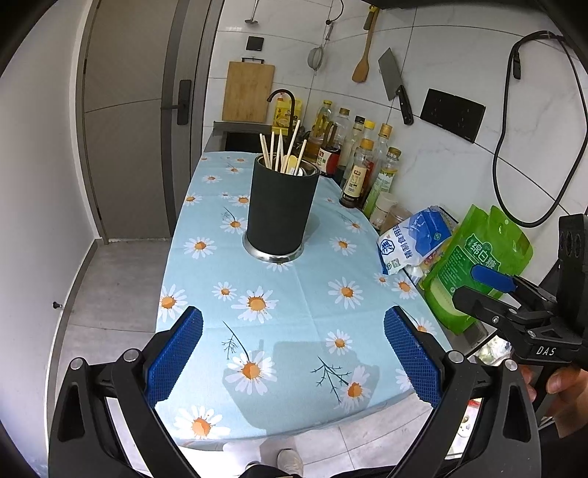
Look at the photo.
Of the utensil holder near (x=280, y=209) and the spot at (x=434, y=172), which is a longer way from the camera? the spot at (x=434, y=172)
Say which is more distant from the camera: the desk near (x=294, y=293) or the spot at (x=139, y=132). the spot at (x=139, y=132)
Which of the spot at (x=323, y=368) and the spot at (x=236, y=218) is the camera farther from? the spot at (x=236, y=218)
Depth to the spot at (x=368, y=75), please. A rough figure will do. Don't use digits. sixty-one centimetres
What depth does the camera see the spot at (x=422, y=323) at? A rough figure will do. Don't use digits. thirty-five centimetres
